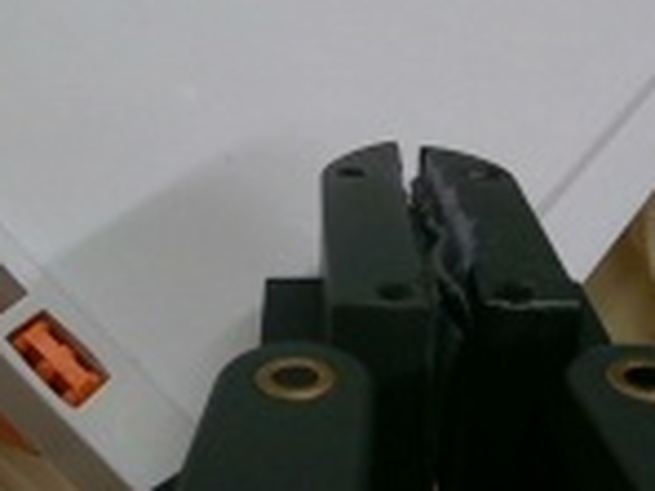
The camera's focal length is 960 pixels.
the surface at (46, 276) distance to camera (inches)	3.8
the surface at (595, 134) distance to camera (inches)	5.4
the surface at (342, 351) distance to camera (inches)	3.0
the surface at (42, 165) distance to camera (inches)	4.2
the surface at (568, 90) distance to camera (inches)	5.5
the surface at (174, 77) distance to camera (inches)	4.7
